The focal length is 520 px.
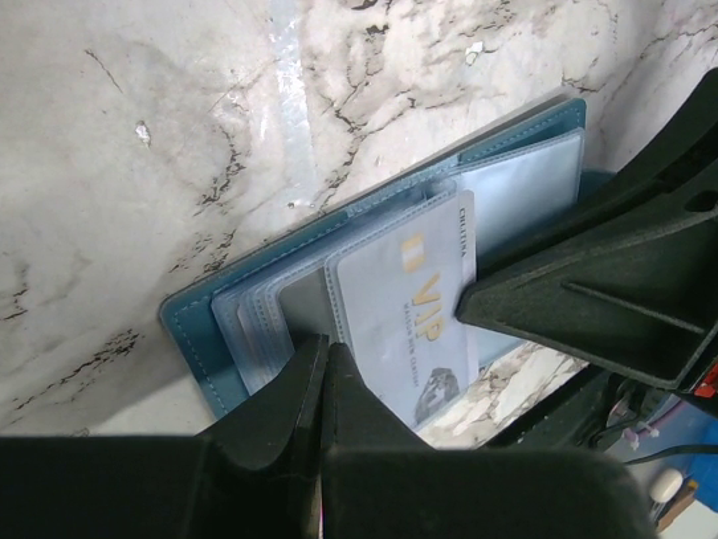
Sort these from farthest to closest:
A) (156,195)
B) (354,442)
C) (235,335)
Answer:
1. (235,335)
2. (156,195)
3. (354,442)

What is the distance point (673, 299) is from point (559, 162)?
0.062 meters

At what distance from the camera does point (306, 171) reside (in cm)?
13.9

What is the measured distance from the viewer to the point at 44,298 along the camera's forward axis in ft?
0.365

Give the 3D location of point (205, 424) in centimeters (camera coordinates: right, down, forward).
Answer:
(-4.7, 4.8, 15.7)

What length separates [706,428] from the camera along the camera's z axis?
664 millimetres

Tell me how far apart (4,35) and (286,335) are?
0.091 meters

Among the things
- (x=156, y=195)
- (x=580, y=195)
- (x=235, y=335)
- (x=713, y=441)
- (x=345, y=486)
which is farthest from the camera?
(x=713, y=441)

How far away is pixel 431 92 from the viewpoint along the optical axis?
0.501 feet

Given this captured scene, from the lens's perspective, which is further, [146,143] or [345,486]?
[146,143]

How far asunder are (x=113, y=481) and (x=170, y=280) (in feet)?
0.339

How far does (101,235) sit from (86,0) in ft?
0.151

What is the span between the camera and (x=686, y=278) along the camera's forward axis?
0.179m

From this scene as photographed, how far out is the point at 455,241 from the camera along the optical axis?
0.169 meters

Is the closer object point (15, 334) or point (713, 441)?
point (15, 334)

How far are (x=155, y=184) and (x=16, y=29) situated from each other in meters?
0.037

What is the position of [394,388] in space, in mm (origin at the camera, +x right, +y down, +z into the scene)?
(12, 42, 180)

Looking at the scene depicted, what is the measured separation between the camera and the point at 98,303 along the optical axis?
11.9 centimetres

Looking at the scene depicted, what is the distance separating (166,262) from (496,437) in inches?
9.67

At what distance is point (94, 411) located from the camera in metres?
0.131

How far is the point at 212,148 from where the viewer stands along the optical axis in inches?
4.73

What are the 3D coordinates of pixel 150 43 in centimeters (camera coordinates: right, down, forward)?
(-4.1, -4.5, 10.3)

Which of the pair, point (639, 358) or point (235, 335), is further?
point (639, 358)
